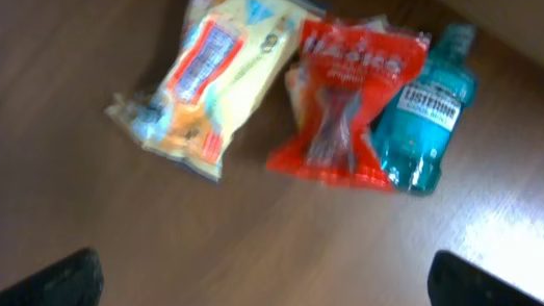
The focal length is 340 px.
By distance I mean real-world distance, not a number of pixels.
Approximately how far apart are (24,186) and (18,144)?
48mm

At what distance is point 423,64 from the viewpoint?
0.288 metres

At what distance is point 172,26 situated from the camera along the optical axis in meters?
0.374

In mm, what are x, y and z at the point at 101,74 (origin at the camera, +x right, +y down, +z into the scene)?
(-191, -88, 369)

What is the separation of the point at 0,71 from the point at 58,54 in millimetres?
69

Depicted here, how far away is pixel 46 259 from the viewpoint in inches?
13.68

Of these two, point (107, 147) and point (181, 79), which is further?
point (107, 147)

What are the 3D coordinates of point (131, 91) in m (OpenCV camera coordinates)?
(-0.155, -0.068, 0.366)

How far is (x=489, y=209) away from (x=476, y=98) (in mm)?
116

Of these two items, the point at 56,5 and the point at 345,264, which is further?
the point at 56,5

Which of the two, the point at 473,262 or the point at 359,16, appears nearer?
the point at 473,262

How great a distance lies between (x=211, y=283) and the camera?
13.52 inches

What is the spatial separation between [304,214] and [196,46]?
0.199 m

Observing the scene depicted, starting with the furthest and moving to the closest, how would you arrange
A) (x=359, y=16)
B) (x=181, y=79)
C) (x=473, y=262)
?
(x=359, y=16) > (x=473, y=262) > (x=181, y=79)

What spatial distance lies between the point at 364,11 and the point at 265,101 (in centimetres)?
14.9

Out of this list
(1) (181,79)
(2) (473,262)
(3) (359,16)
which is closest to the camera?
(1) (181,79)

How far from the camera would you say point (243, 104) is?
34.2 cm

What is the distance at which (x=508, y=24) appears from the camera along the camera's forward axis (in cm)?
33.4

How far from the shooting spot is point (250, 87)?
1.111 ft

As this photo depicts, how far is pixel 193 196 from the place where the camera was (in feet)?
1.158

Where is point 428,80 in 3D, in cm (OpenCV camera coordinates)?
(14.1, -6.5, 30.6)

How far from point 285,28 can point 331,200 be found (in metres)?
0.181

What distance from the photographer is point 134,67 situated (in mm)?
369
